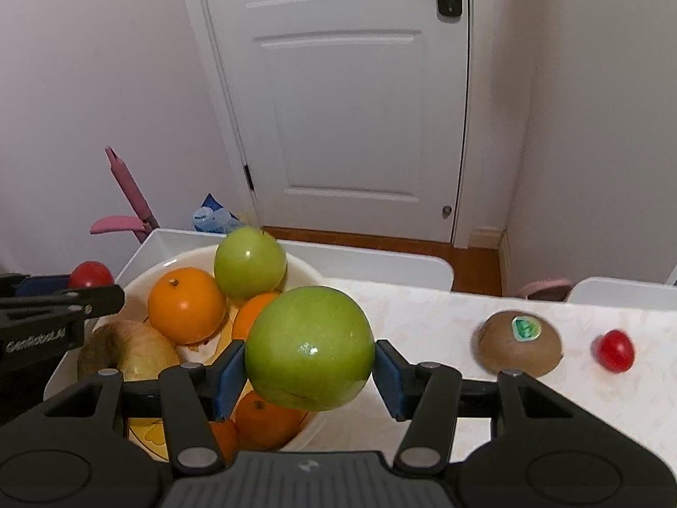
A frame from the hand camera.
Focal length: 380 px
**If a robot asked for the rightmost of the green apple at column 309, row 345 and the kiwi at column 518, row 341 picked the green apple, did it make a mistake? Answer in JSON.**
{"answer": "yes"}

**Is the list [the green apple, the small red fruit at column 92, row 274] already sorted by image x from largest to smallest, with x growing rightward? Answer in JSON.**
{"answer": "yes"}

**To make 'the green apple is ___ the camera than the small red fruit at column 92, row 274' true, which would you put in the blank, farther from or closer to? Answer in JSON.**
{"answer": "closer to"}

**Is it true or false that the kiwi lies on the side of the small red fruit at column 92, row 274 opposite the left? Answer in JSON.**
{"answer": "true"}

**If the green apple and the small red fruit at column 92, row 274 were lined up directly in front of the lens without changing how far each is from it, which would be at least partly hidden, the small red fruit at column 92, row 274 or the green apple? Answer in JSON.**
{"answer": "the small red fruit"}

